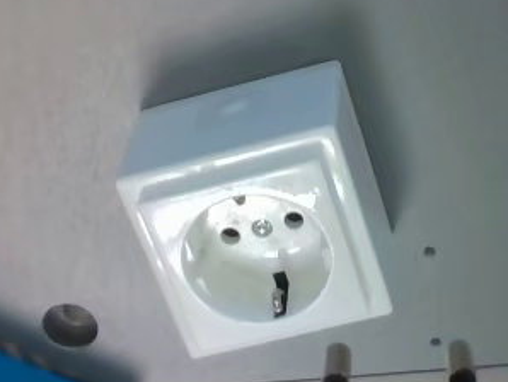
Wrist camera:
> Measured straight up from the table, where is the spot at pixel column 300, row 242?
3.4 centimetres.
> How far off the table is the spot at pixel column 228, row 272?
3.8 centimetres.
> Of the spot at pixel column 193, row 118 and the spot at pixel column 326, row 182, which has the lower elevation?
The spot at pixel column 193, row 118.
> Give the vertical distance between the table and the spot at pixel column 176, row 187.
4.8 centimetres.
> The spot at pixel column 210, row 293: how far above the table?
4.7 centimetres.
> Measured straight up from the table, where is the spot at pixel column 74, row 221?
0.0 centimetres.
